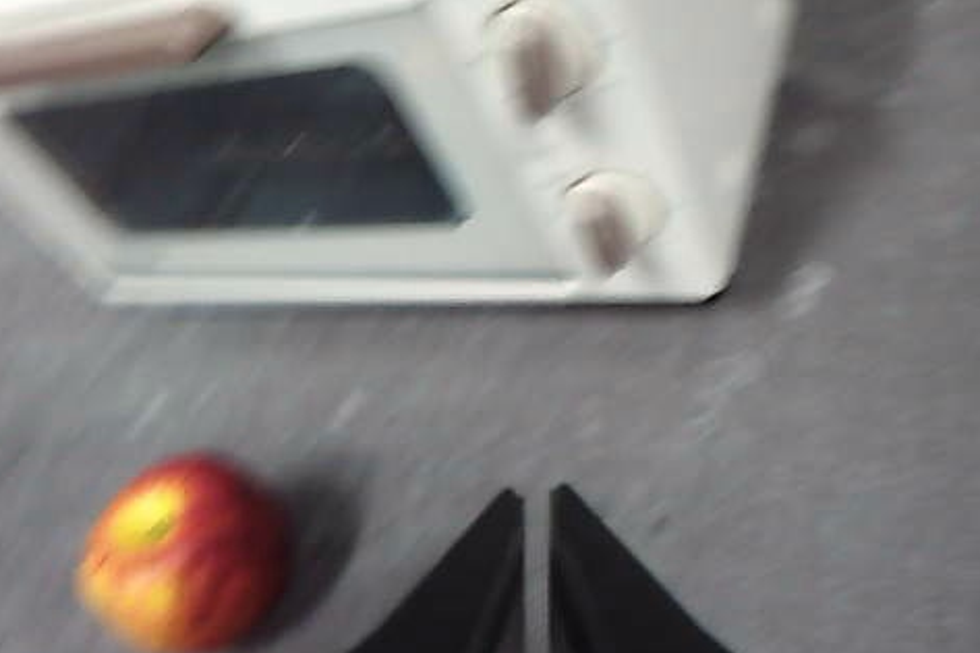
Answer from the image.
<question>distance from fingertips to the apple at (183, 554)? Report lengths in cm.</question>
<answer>25.8 cm.</answer>
